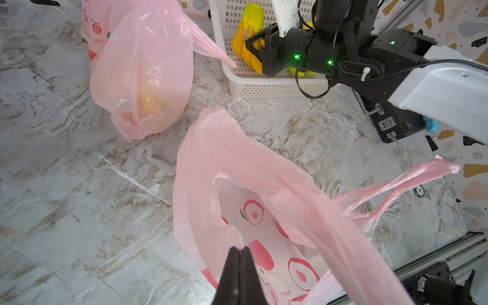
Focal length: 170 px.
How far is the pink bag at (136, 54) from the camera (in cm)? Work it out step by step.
True size: about 17.4 cm
Endpoints: (92, 96), (182, 12)
Size in pixels = sqrt((182 - 92)^2 + (96 - 12)^2) = 123 px
Depth = focal length * true size / size in pixels = 170 * 17.4 / 123 = 24.0 cm
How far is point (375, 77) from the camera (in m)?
0.223
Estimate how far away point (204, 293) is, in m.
0.312
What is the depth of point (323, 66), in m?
0.268
